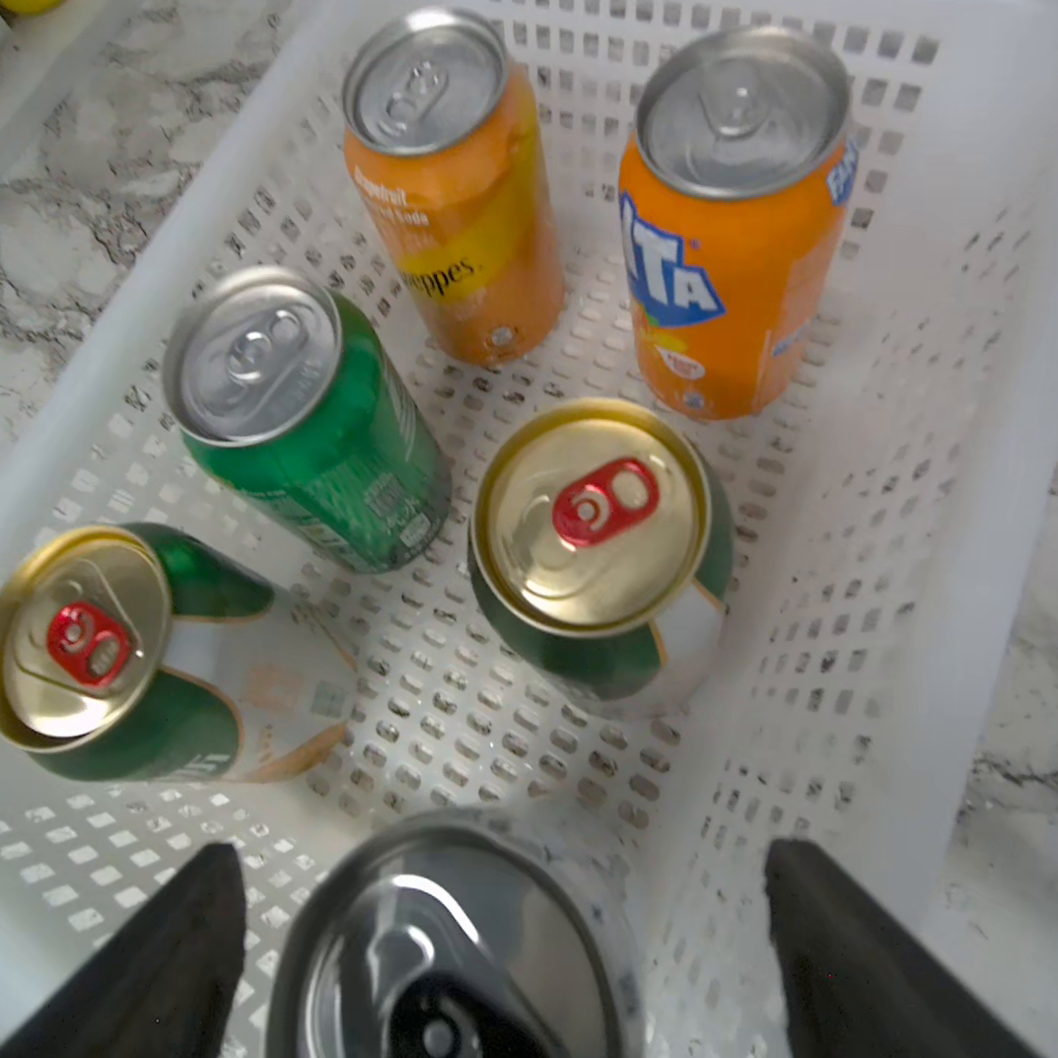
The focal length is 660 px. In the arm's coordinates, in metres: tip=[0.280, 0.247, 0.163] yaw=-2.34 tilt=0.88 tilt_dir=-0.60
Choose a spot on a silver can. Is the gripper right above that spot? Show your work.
Silver can: pixel (460, 976)
Where the gripper would land: (504, 883)
Error right in the image ≈ -0.006 m
Error up in the image ≈ -0.011 m
Image right, in the arm's axes = (cos(yaw), sin(yaw)) = (cos(-2.34), sin(-2.34)) = (-0.696, -0.718)
Image up, in the arm's axes = (-sin(yaw), cos(yaw)) = (0.718, -0.696)
Move = error right × image right + error up × image up = -0.006 × (-0.696, -0.718) + (-0.011) × (0.718, -0.696) = (-0.004, 0.012) m
Goal = tip + move = (0.280, 0.247) + (-0.004, 0.012) = (0.276, 0.259) m
Distance to move = √((-0.004)² + 0.012²) = 0.013 m
Lined up (within 0.02 m)? 0.013 < 0.02, so yes
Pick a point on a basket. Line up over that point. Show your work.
Basket: pixel (888, 475)
Where the gripper would land: (504, 883)
Error right in the image ≈ 0.102 m
Error up in the image ≈ 0.097 m
Image right, in the arm's axes = (cos(yaw), sin(yaw)) = (cos(-2.34), sin(-2.34)) = (-0.696, -0.718)
Image up, in the arm's axes = (-sin(yaw), cos(yaw)) = (0.718, -0.696)
Move = error right × image right + error up × image up = 0.102 × (-0.696, -0.718) + 0.097 × (0.718, -0.696) = (-0.001, -0.141) m
Goal = tip + move = (0.280, 0.247) + (-0.001, -0.141) = (0.279, 0.106) m
Distance to move = √((-0.001)² + (-0.141)²) = 0.141 m
Lined up already (within 0.02 m)? 0.141 ≥ 0.02, so no
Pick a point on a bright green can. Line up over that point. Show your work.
Bright green can: pixel (290, 401)
Where the gripper would land: (504, 883)
Error right in the image ≈ -0.063 m
Error up in the image ≈ 0.104 m
Image right, in the arm's axes = (cos(yaw), sin(yaw)) = (cos(-2.34), sin(-2.34)) = (-0.696, -0.718)
Image up, in the arm's axes = (-sin(yaw), cos(yaw)) = (0.718, -0.696)
Move = error right × image right + error up × image up = -0.063 × (-0.696, -0.718) + 0.104 × (0.718, -0.696) = (0.119, -0.027) m
Goal = tip + move = (0.280, 0.247) + (0.119, -0.027) = (0.399, 0.220) m
Distance to move = √(0.119² + (-0.027)²) = 0.122 m
Lined up already (within 0.02 m)? 0.122 ≥ 0.02, so no
